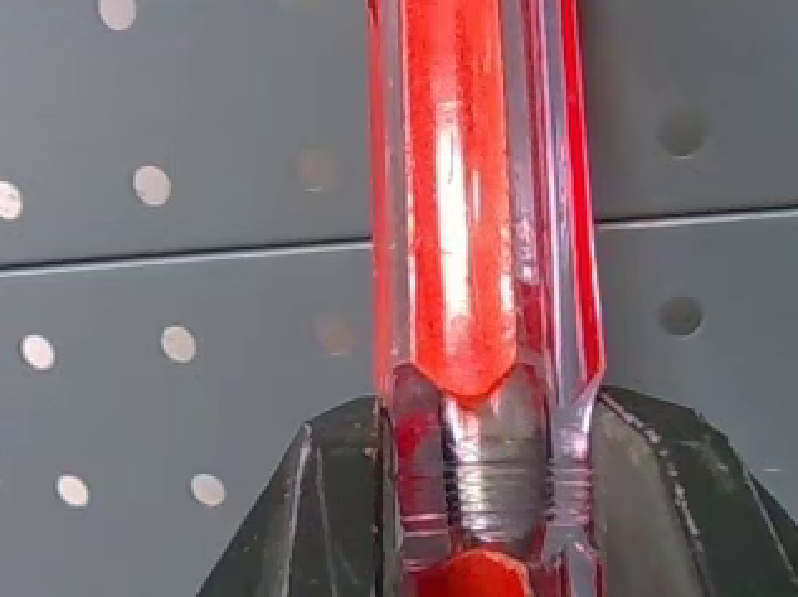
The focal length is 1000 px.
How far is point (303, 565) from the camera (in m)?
0.073
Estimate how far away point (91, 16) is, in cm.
13.7
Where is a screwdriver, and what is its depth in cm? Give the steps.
Pixel: (487, 306)
Endpoints: (375, 364), (602, 359)
Size in the image = √((602 - 375)² + (364 - 359)²) = 227 px
Physical size ≈ 2.3 cm
Distance = focal length × physical size / size in the image = 1000 × 2.3 / 227 = 10.1 cm
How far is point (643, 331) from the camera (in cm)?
13.4
